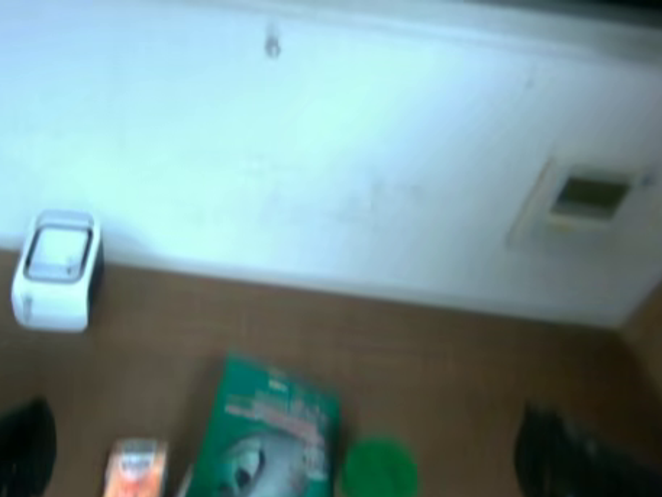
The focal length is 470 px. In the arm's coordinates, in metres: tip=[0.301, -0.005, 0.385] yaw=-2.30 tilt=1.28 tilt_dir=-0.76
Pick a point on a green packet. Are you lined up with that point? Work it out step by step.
Green packet: pixel (260, 480)
Going straight down, the gripper lands: below the image
Gap right in the image ~ 0.025 m
Gap up in the image ~ 0.135 m
Image right, in the arm's axes = (cos(yaw), sin(yaw)) = (cos(-2.30), sin(-2.30)) = (-0.666, -0.746)
Image up, in the arm's axes = (-sin(yaw), cos(yaw)) = (0.746, -0.666)
Move = gap right * image right + gap up * image up = 0.025 * (-0.666, -0.746) + 0.135 * (0.746, -0.666) = (0.084, -0.109) m
Goal = tip + move = (0.301, -0.005) + (0.084, -0.109) = (0.385, -0.114) m
Distance to move = sqrt(0.084**2 + (-0.109)**2) = 0.138 m
Lined up (within 0.02 m)? 0.138 >= 0.02, so no
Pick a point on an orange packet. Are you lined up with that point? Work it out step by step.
Orange packet: pixel (135, 477)
Going straight down, the gripper lands: below the image
Gap right in the image ~ -0.089 m
Gap up in the image ~ 0.147 m
Image right, in the arm's axes = (cos(yaw), sin(yaw)) = (cos(-2.30), sin(-2.30)) = (-0.666, -0.746)
Image up, in the arm's axes = (-sin(yaw), cos(yaw)) = (0.746, -0.666)
Move = gap right * image right + gap up * image up = -0.089 * (-0.666, -0.746) + 0.147 * (0.746, -0.666) = (0.169, -0.032) m
Goal = tip + move = (0.301, -0.005) + (0.169, -0.032) = (0.470, -0.037) m
Distance to move = sqrt(0.169**2 + (-0.032)**2) = 0.172 m
Lined up (within 0.02 m)? 0.172 >= 0.02, so no
